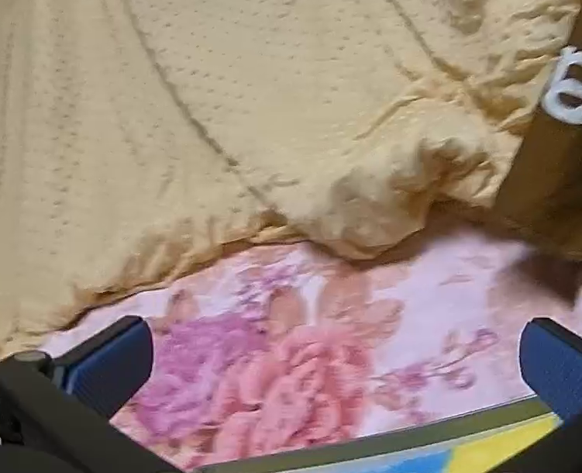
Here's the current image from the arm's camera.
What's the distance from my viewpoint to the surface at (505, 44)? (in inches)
Its depth is about 17.8 inches.
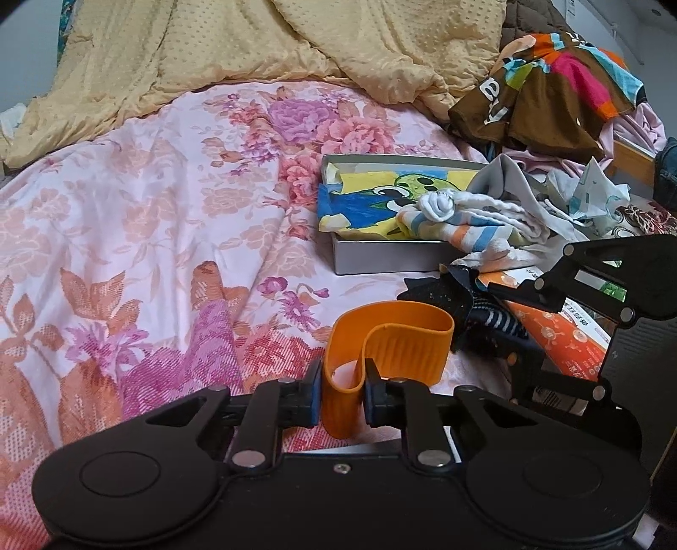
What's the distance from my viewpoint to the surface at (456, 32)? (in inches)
Its depth is about 21.4 inches.
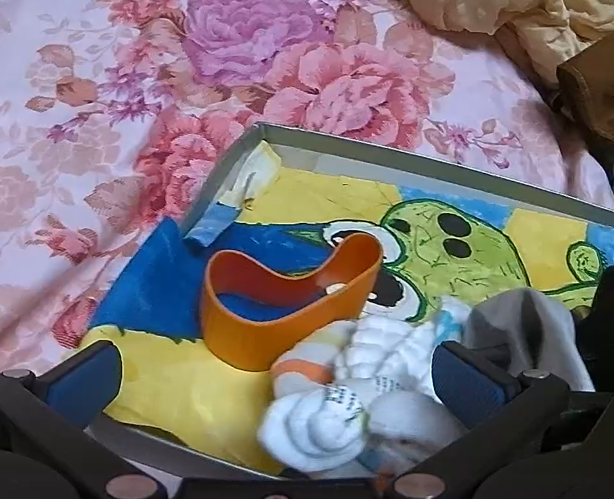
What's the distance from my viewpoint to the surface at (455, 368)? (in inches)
Its depth is about 4.9 inches.
